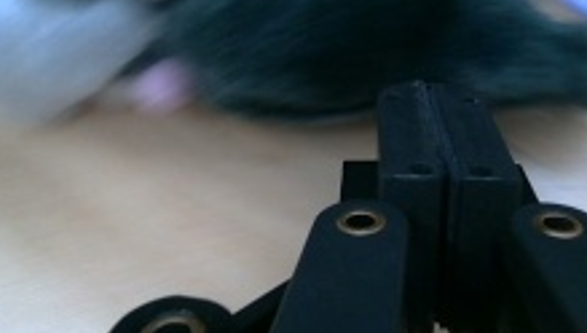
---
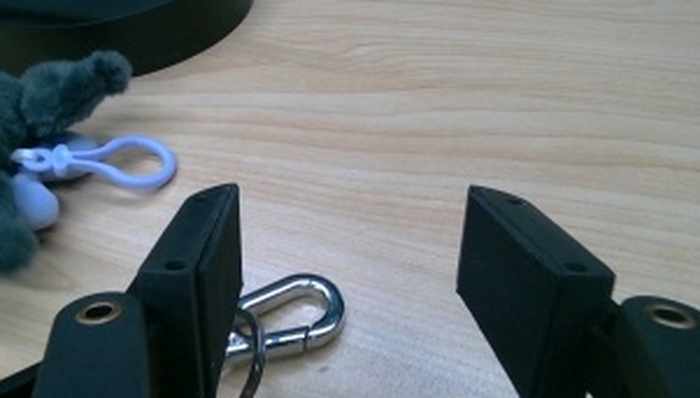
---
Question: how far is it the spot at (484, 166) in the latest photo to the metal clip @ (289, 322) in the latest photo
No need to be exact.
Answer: About 9 cm.

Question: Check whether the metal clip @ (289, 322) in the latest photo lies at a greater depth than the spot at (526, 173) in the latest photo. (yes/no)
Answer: No.

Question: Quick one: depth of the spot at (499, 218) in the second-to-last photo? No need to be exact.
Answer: About 7 cm.

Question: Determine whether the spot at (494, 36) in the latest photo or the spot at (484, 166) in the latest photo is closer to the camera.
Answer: The spot at (484, 166) in the latest photo.

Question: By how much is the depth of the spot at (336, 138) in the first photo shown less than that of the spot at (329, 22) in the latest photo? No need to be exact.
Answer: 14 cm.

